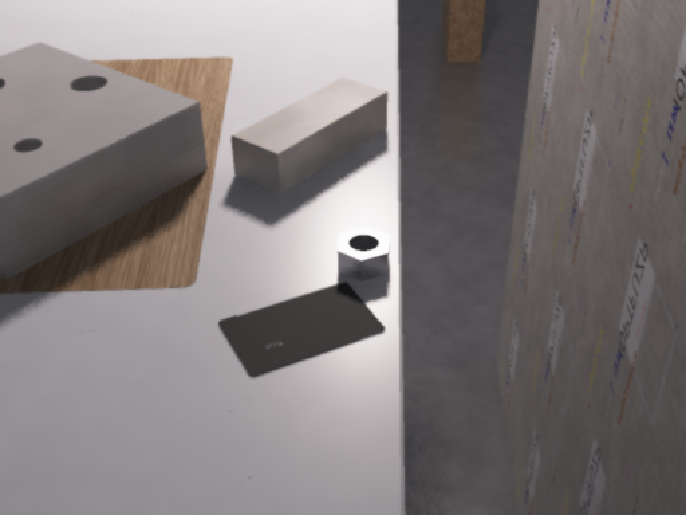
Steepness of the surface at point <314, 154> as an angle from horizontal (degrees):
90
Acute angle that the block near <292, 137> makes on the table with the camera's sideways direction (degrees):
51
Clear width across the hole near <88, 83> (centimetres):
2.8
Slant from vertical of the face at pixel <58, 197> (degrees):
0
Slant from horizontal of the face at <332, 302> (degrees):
0
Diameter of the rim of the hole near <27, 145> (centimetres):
1.9
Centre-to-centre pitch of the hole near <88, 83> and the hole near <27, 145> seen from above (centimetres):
10.0
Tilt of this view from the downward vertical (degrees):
54
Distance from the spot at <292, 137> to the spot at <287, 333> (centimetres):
18.4
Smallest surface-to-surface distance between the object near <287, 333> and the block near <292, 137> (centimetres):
11.5
